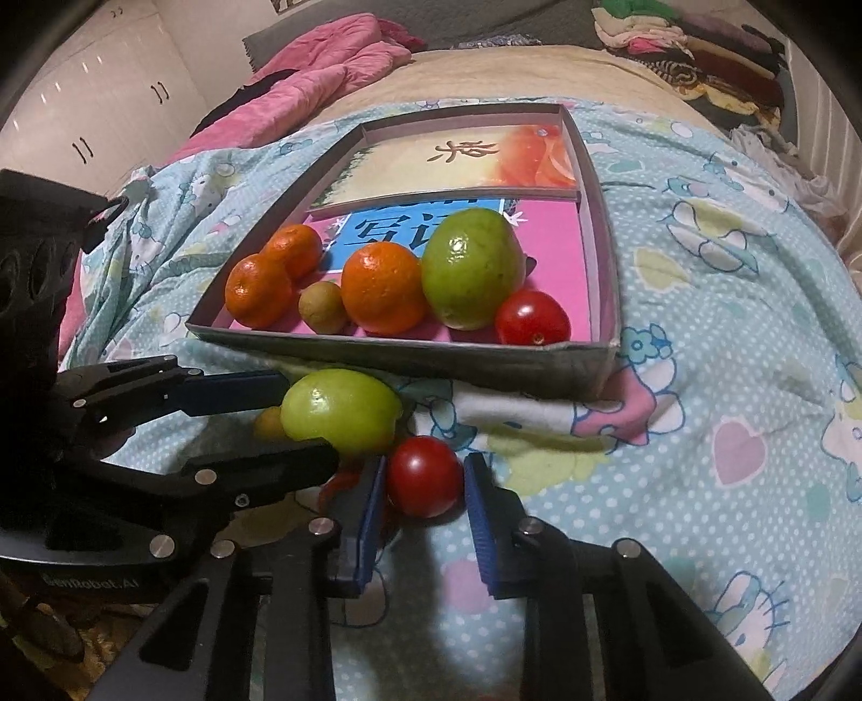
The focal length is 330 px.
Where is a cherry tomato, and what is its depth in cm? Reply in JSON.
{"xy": [425, 483], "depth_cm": 10.7}
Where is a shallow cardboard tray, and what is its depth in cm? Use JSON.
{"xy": [431, 355], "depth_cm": 11.4}
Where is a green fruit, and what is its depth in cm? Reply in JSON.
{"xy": [340, 411], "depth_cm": 11.9}
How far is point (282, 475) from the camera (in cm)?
9.6
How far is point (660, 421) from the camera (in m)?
0.103
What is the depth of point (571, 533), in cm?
9.7
